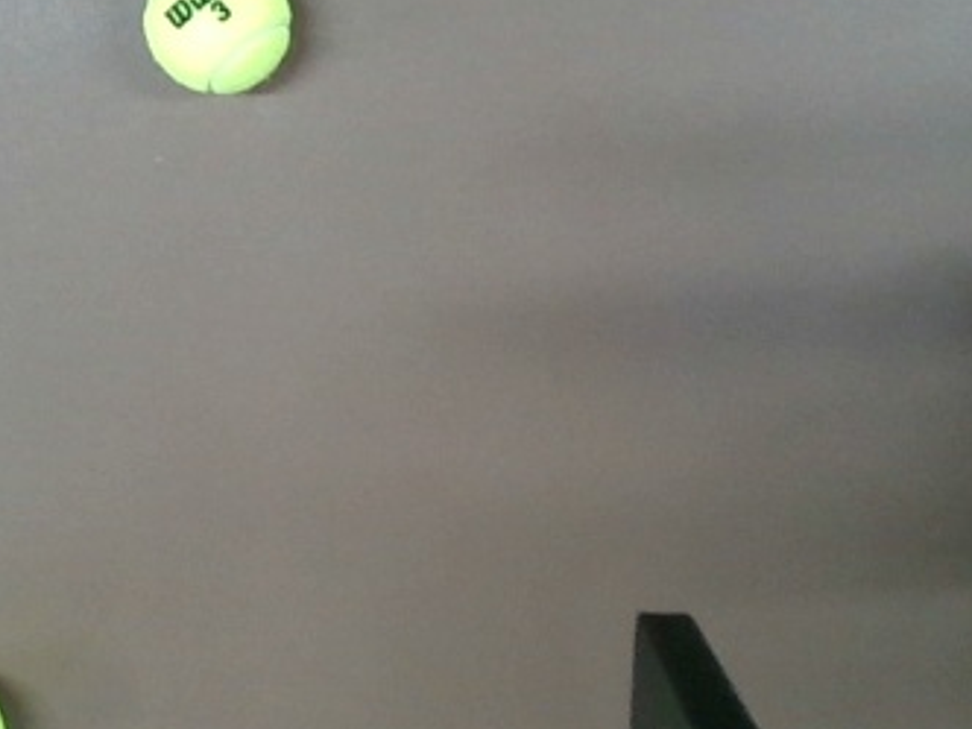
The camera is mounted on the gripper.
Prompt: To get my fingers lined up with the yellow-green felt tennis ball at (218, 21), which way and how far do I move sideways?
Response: 6 cm left

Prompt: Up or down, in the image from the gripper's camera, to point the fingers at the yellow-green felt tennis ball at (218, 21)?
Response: Up

